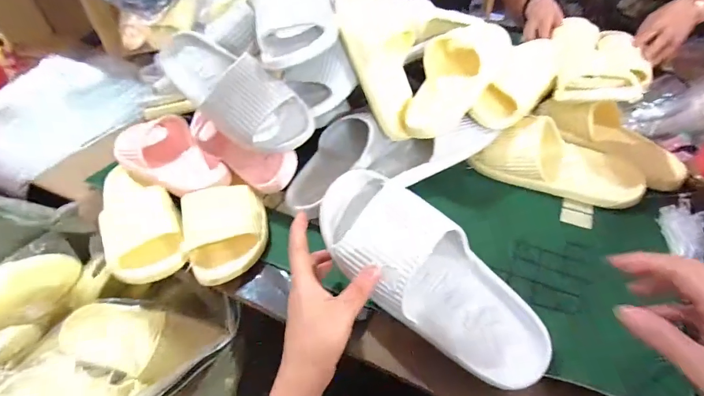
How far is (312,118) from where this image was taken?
0.52 metres

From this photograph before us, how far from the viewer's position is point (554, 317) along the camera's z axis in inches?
16.08

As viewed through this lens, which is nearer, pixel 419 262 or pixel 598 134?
pixel 419 262

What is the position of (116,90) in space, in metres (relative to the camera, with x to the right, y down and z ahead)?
(-0.632, -0.289, 0.984)

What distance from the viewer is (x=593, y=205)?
20.41 inches

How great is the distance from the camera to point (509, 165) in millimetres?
552

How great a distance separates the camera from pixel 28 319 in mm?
526

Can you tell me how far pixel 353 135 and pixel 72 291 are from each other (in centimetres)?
51.8

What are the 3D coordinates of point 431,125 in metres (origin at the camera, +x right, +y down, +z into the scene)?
(0.116, -0.105, 0.530)

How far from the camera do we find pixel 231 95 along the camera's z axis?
484mm

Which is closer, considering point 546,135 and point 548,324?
point 548,324

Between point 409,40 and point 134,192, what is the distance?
0.51 meters

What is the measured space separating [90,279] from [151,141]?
240 millimetres

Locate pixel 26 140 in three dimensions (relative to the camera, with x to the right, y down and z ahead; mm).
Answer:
(-775, -137, 874)

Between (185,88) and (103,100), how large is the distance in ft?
2.03

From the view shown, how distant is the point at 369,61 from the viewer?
0.52m

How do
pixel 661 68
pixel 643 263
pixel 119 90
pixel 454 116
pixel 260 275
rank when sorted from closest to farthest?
pixel 643 263 → pixel 260 275 → pixel 454 116 → pixel 661 68 → pixel 119 90

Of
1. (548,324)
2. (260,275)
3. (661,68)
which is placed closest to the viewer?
(548,324)

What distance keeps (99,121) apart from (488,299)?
41.65 inches

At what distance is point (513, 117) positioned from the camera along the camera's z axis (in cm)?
54.7

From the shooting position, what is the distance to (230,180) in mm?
564

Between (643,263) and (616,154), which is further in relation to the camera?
(616,154)

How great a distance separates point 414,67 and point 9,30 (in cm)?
108.5
